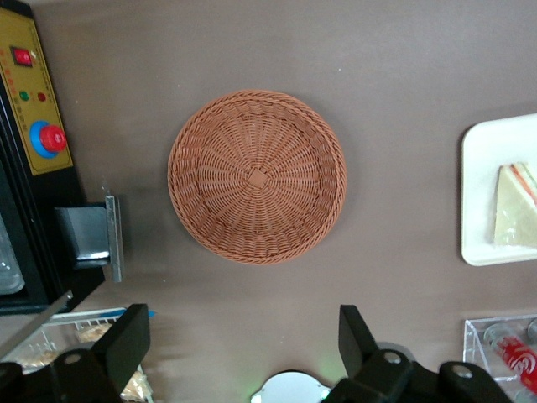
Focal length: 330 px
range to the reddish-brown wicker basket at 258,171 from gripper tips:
16.5 inches
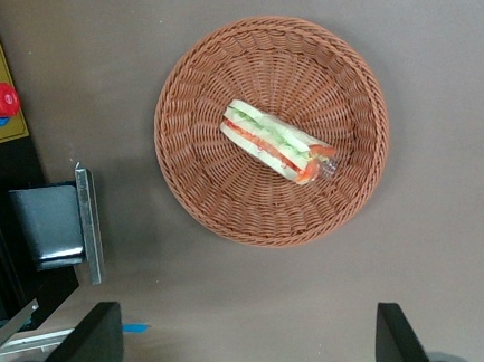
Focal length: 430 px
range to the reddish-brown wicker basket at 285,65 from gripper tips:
17.1 inches
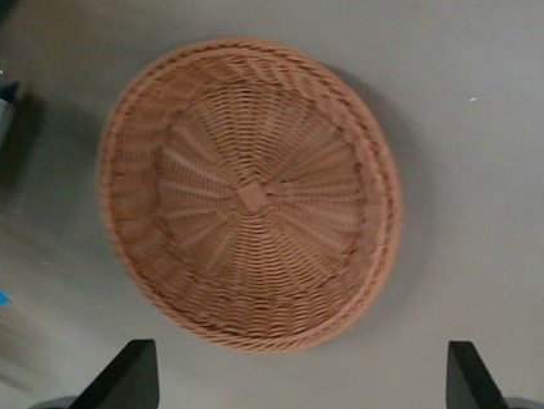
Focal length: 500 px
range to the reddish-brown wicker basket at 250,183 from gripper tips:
13.0 inches
